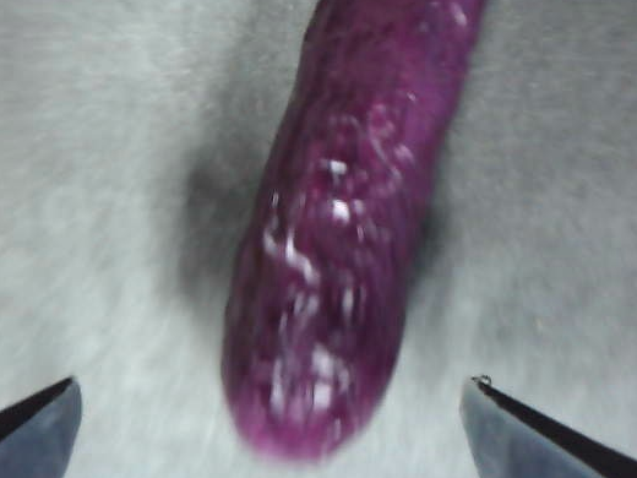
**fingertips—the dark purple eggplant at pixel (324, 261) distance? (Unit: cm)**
3.6 centimeters away.

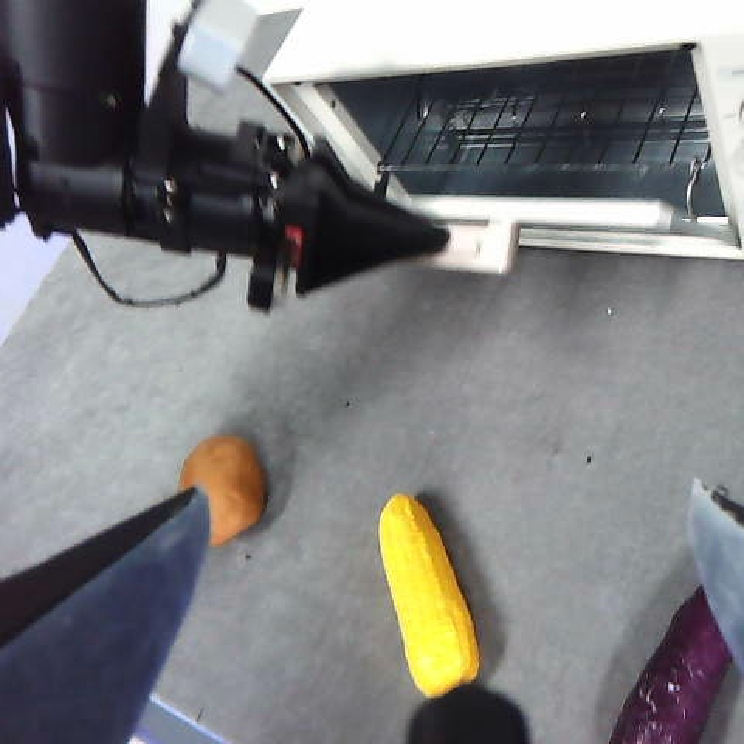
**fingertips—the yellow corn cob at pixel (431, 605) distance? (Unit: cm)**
31.3 centimeters away.

